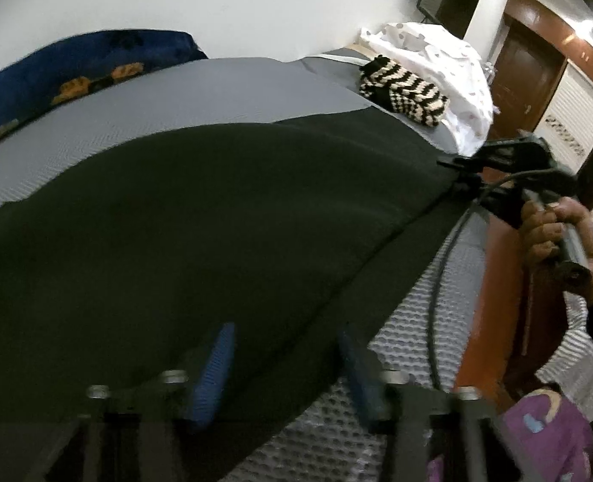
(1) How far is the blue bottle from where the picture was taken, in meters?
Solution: I can't see the blue bottle here.
(2) Where in the image can you see a black-and-cream knit?
Solution: (x=402, y=88)
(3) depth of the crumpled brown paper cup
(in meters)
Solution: I can't see the crumpled brown paper cup here.
(4) Point to a white dotted cloth, then give the depth in meters.
Solution: (x=444, y=62), 0.762 m
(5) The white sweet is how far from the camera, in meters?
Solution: I can't find the white sweet in this picture.
